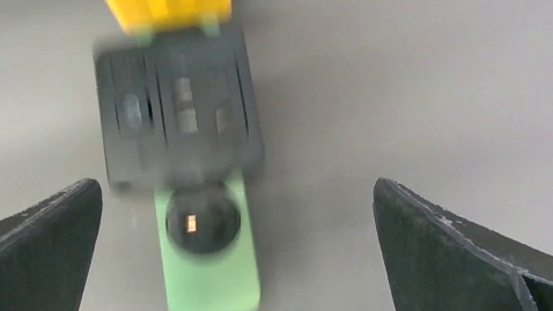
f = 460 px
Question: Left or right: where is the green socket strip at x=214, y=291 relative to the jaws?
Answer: For alignment with the green socket strip at x=214, y=291, the direction of travel is left.

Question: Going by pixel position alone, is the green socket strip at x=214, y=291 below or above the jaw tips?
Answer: In the frame, the green socket strip at x=214, y=291 is below the jaw tips.

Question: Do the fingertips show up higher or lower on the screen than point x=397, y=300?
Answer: In the photo, the fingertips appear higher than point x=397, y=300.

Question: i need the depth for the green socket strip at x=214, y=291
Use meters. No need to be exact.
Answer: Relative to the camera, the green socket strip at x=214, y=291 sits at a depth of 0.23 meters.

